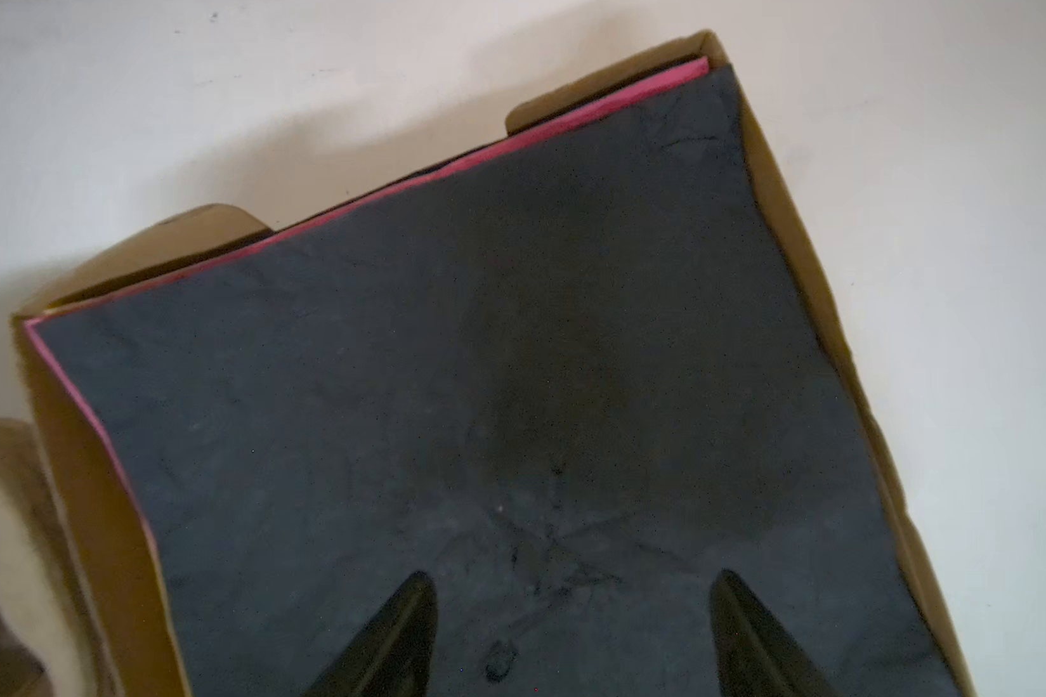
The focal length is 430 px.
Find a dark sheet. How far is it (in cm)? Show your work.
Pixel: (510, 385)
Opposite edges: (181, 650), (851, 402)
Size in pixels = sqrt((851 - 181)^2 + (650 - 402)^2) = 714 px
Physical size ≈ 19.8 cm
Distance from the camera = focal length * physical size / size in pixels = 430 * 19.8 / 714 = 11.9 cm
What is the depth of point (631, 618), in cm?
12.1
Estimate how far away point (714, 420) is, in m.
0.12
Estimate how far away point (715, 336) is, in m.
0.12
